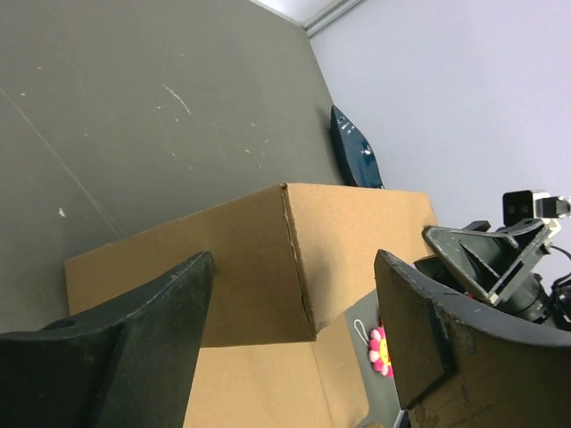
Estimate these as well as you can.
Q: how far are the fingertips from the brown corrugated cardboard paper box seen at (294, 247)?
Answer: Straight-line range from the fingertips to the brown corrugated cardboard paper box seen at (294, 247): 0.014 metres.
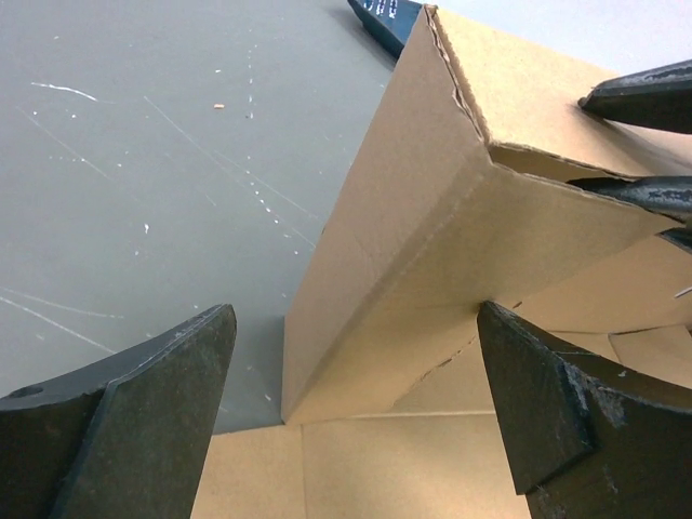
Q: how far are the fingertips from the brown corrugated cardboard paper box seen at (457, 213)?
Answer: Straight-line range from the fingertips to the brown corrugated cardboard paper box seen at (457, 213): 0.067 metres.
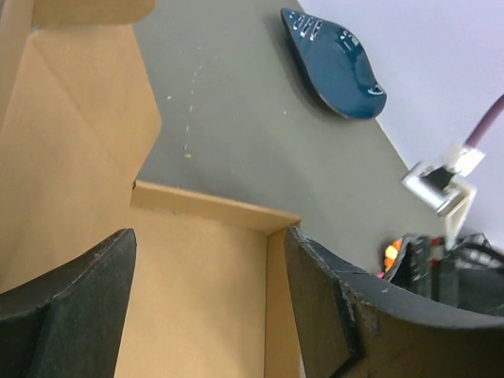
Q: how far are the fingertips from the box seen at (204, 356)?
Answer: Straight-line range from the fingertips to the box seen at (204, 356): 0.266 metres.
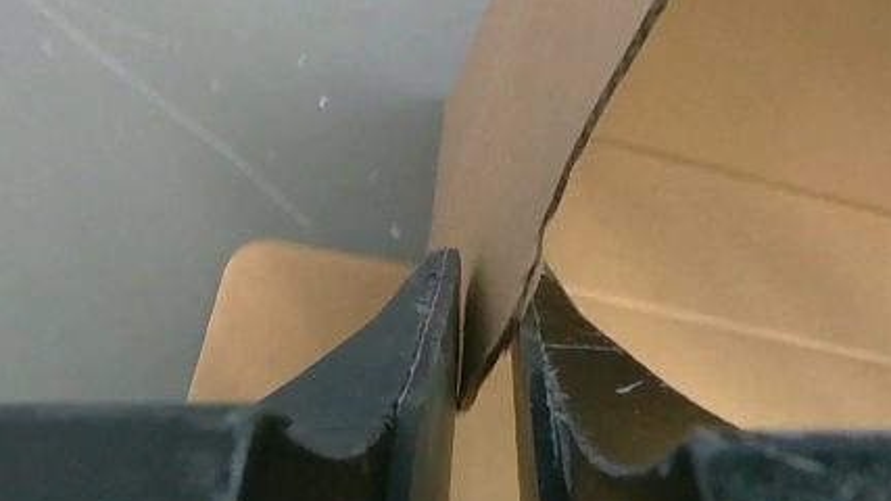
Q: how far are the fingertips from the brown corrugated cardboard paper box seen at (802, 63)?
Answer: Straight-line range from the fingertips to the brown corrugated cardboard paper box seen at (802, 63): 0.124 metres.
